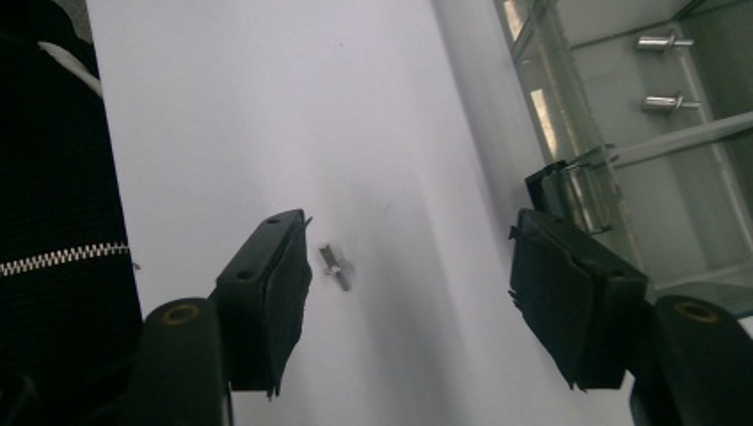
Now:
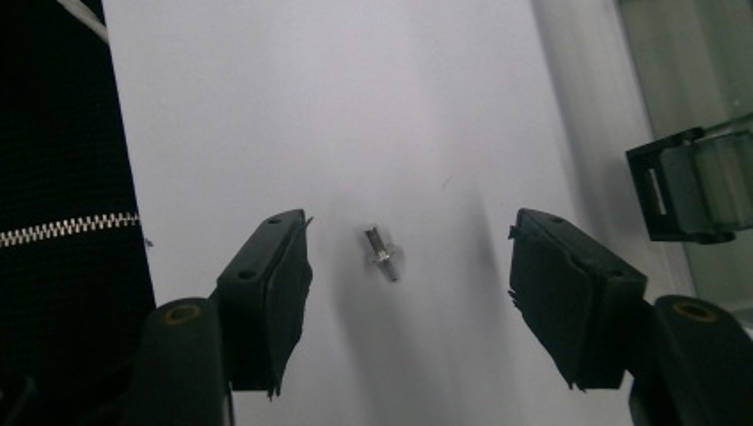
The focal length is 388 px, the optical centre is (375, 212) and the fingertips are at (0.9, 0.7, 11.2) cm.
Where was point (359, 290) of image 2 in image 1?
[318, 299]
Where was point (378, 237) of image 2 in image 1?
[331, 254]
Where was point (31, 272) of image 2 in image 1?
[27, 298]
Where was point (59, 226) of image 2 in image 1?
[54, 256]
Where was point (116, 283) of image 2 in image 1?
[105, 305]
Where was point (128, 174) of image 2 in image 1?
[117, 207]
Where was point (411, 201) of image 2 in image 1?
[358, 223]
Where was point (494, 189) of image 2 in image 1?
[428, 211]
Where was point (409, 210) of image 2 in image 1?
[357, 230]
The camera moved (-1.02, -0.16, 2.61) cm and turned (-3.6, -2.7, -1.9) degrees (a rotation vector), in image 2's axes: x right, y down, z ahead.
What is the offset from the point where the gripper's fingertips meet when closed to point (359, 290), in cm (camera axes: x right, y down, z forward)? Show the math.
Same point in image 1: (318, 299)
Lens distortion: small
Corrected for the turn = (318, 299) rotated by (3.6, 2.7, 1.9) degrees = (335, 272)
Parallax in x = 335 - 359 = -24 px
Pixels from centre = 335 - 375 = -40 px
Depth = (focal length * move right - pixels from centre * move ahead) / parallax = (388 * (-1.02) - (-40) * 2.61) / (-24) = (-395.76 - (-104.4)) / (-24) = -291.36 / (-24) = 12.1 cm
Right of the camera = (x - centre x) * depth / focal length = (359 - 375) * 12.1 / 388 = -0.5 cm
Down from the camera = (y - centre y) * depth / focal length = (290 - 212) * 12.1 / 388 = 2.4 cm
Offset = (right, down, depth) - fingertips = (-0.5, 2.4, 12.1) - (0.9, 0.7, 11.2) = (-1.4, 1.7, 0.9) cm
Between the fingers? no
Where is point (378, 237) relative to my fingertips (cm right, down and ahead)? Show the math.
Same point in image 1: (331, 254)
Lens distortion: small
Corrected for the turn = (331, 254) rotated by (3.6, 2.7, 1.9) degrees = (349, 228)
Parallax in x = 349 - 378 = -29 px
Pixels from centre = 349 - 375 = -26 px
Depth = (focal length * move right - pixels from centre * move ahead) / parallax = (388 * (-1.02) - (-26) * 2.61) / (-29) = (-395.76 - (-67.86)) / (-29) = -327.9 / (-29) = 11.3 cm
Right of the camera = (x - centre x) * depth / focal length = (378 - 375) * 11.3 / 388 = 0.1 cm
Down from the camera = (y - centre y) * depth / focal length = (237 - 212) * 11.3 / 388 = 0.7 cm
Offset = (right, down, depth) - fingertips = (0.1, 0.7, 11.3) - (0.9, 0.7, 11.2) = (-0.8, 0.0, 0.1) cm
Between the fingers? yes
